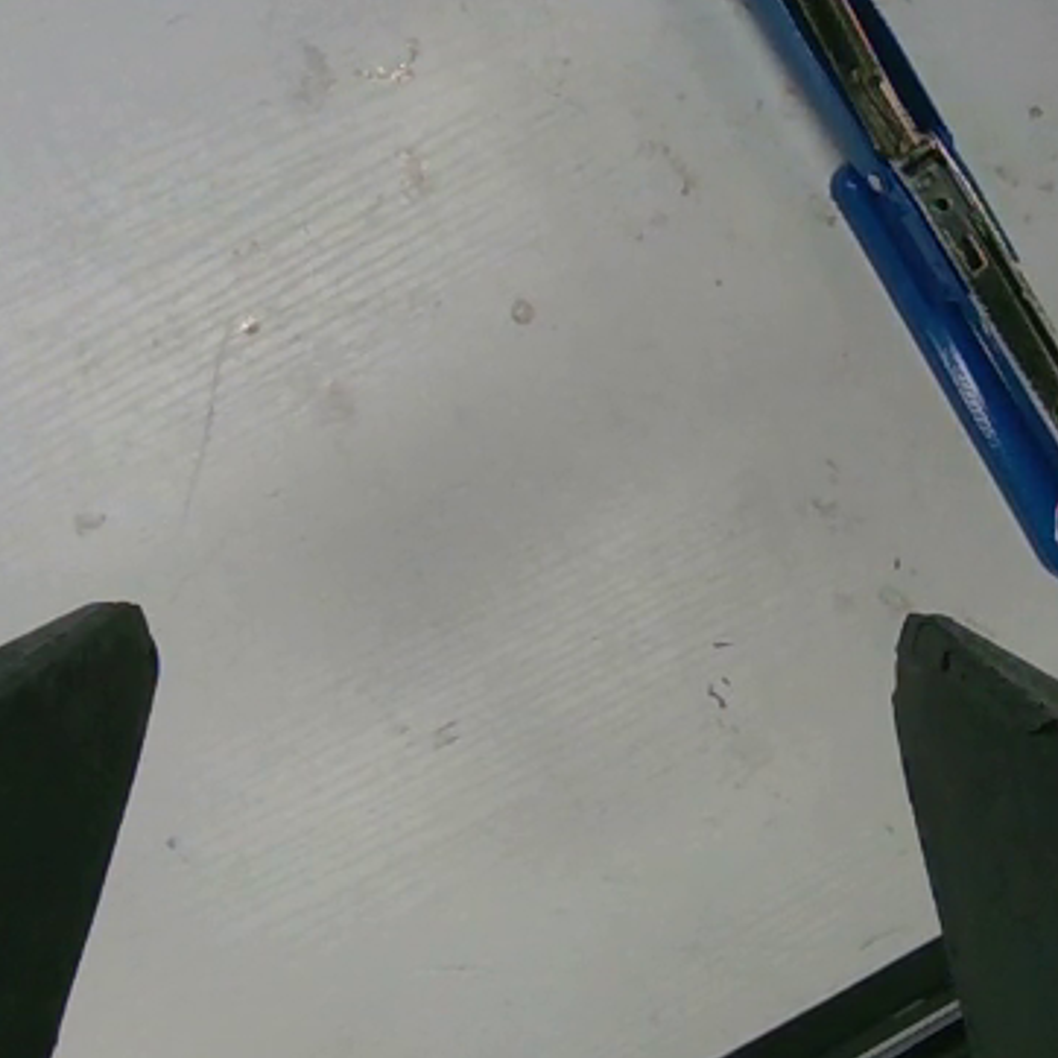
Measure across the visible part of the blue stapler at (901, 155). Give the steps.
Physical span ≈ 3.7 cm
Edge pixels: (834, 193), (949, 129)
Span in the image = √((949 − 834)² + (193 − 129)²) = 132 px
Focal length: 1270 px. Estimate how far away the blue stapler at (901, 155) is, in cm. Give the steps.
Depth = focal length × physical span ÷ span in the image = 1270 × 3.7 ÷ 132 = 35.6 cm
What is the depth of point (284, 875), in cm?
37.9
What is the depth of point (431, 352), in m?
0.366
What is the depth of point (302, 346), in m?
0.361
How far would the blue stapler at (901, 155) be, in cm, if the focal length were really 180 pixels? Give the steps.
Depth = focal length × physical span ÷ span in the image = 180 × 3.7 ÷ 132 = 5.0 cm
